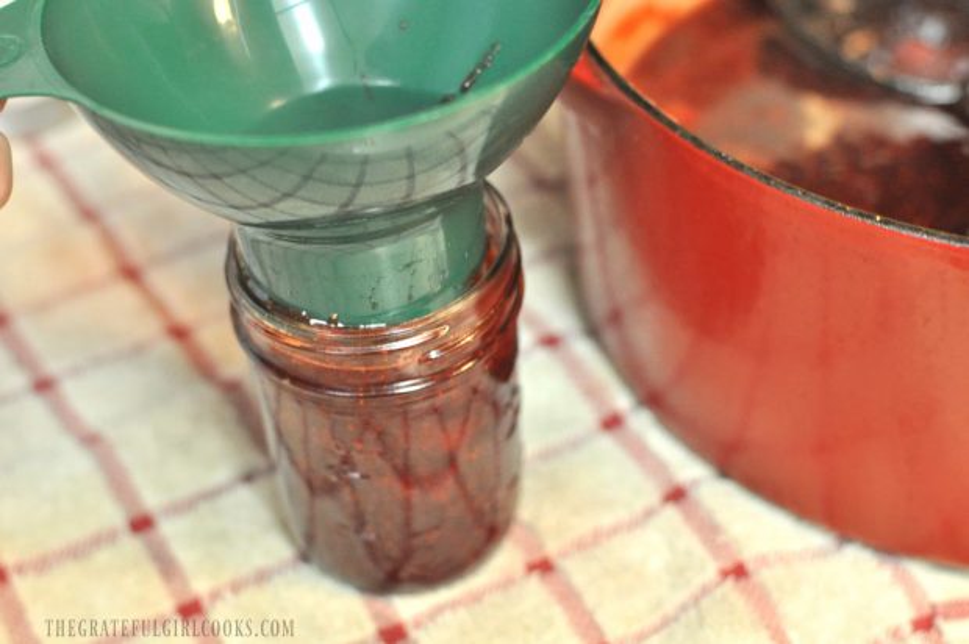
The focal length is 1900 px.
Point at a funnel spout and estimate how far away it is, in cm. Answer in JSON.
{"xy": [368, 260], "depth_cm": 43.4}
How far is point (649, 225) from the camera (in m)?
0.495
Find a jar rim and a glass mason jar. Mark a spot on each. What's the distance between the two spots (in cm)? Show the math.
Jar rim: pixel (382, 332), depth ~ 44.8 cm
Glass mason jar: pixel (396, 425), depth ~ 46.8 cm
Gap in the image plane ~ 2.3 cm
Depth gap = 46.8 - 44.8 = 2.0 cm
Straight-line distance = sqrt(gap in the image plane**2 + depth gap**2) = sqrt(2.3**2 + 2.0**2) = 3.0 cm
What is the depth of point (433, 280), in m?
0.448
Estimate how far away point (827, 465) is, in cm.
49.8
